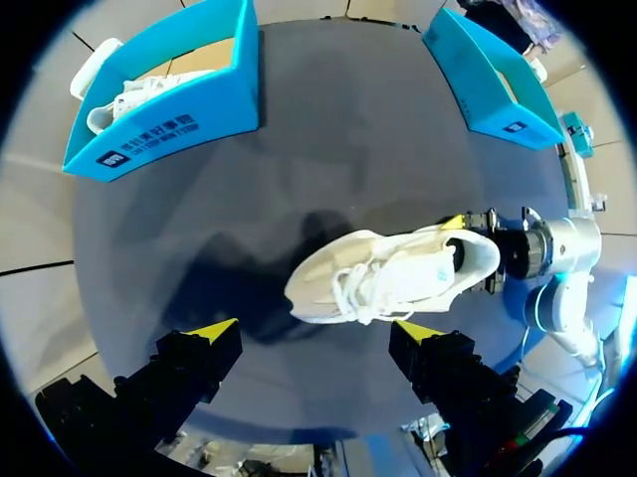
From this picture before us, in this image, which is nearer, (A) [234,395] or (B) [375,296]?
(B) [375,296]

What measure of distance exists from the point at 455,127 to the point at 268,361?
1.810 feet

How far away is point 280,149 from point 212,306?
10.41 inches

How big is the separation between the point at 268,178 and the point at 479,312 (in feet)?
1.539

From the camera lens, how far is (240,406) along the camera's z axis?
0.304 meters

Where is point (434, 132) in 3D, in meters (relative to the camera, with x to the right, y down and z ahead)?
(0.213, -0.201, 0.301)

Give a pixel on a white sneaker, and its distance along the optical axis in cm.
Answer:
[387, 273], 20.8 cm

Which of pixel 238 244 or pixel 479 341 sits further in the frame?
pixel 479 341

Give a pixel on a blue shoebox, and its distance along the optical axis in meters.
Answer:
(169,120), 0.189 meters

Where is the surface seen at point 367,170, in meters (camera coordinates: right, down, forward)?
(0.076, -0.110, 0.297)

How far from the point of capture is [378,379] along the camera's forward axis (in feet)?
1.028

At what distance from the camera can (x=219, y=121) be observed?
23.4cm

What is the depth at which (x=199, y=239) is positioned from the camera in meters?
0.288

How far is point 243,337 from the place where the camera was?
0.298 metres

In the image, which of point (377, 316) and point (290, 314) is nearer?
point (377, 316)

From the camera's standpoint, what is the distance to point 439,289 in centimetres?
21.1

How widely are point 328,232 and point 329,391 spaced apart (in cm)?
28.1

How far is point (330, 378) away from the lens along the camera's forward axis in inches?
12.14

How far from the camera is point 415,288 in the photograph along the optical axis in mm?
209
